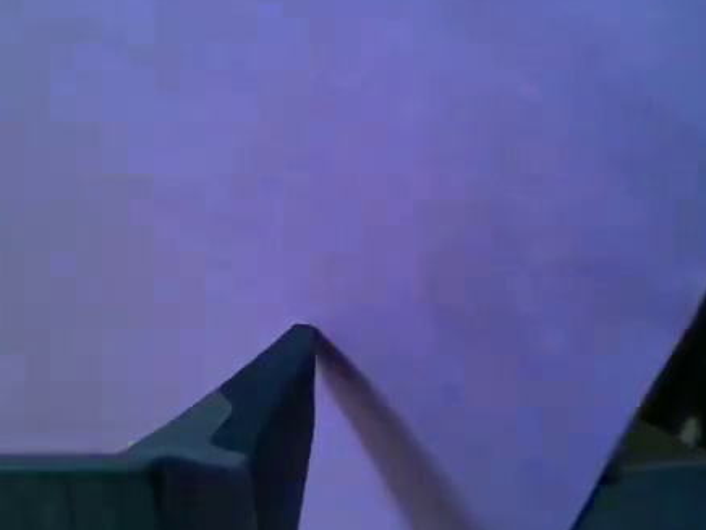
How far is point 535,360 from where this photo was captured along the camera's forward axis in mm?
102

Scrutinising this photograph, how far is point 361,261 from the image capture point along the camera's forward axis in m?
0.099

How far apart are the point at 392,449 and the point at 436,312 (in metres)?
0.030

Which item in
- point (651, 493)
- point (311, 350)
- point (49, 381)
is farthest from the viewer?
point (49, 381)

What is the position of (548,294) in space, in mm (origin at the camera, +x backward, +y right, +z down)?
(-100, 37, 5)

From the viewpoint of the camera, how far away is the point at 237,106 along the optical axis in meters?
0.099

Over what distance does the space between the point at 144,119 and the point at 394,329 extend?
2.56 inches

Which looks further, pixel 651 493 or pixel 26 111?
pixel 26 111

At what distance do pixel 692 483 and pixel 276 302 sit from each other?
74 mm

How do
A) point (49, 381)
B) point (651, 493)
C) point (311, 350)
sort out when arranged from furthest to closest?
1. point (49, 381)
2. point (311, 350)
3. point (651, 493)

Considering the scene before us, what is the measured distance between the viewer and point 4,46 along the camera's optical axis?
0.107 meters

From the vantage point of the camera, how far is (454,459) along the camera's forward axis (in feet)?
0.335

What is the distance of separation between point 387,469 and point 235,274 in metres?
0.050

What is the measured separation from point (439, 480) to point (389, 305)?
3.6cm

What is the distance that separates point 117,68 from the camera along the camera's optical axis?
10.3cm

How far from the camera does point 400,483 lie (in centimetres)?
10.7

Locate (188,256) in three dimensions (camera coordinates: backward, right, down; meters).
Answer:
(-0.106, -0.033, -0.002)

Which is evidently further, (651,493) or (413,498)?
(413,498)

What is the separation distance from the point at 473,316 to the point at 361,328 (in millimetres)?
21

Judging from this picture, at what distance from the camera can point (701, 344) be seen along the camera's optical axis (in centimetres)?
16.7

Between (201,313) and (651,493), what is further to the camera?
(201,313)

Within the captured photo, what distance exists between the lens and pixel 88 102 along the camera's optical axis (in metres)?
0.106

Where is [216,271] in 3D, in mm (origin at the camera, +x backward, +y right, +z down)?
(-105, -28, 1)
